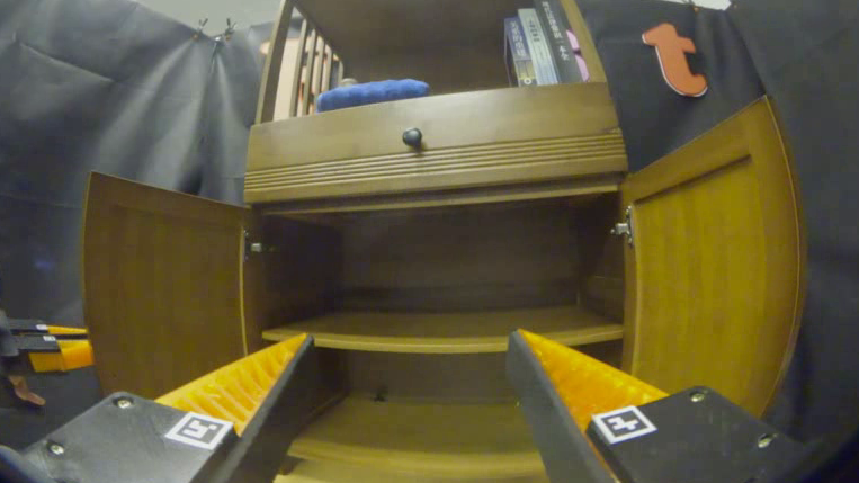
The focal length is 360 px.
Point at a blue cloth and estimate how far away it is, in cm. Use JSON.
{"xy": [388, 89], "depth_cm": 55.3}
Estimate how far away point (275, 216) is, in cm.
62.3
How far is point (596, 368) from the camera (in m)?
0.100
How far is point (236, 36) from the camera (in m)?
1.128
